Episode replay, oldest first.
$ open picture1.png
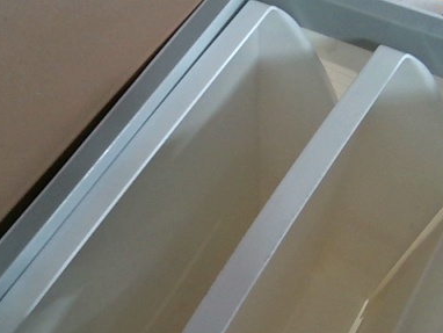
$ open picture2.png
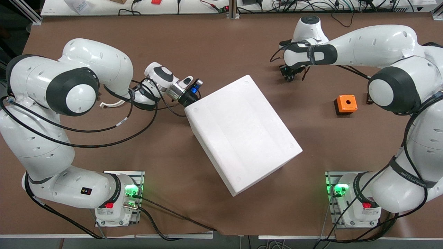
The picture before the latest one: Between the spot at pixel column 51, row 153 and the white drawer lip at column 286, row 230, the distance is 4 inches.
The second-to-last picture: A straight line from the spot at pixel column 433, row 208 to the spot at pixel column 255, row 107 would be 5 inches long.
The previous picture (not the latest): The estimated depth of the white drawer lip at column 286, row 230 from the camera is 6 inches.
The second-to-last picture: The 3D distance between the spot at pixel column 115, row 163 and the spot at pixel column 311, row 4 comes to 5 inches.
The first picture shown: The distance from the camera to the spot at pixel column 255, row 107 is 10 inches.
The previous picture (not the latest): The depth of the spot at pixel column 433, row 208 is 11 inches.
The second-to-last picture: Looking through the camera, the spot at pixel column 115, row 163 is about 7 inches away.
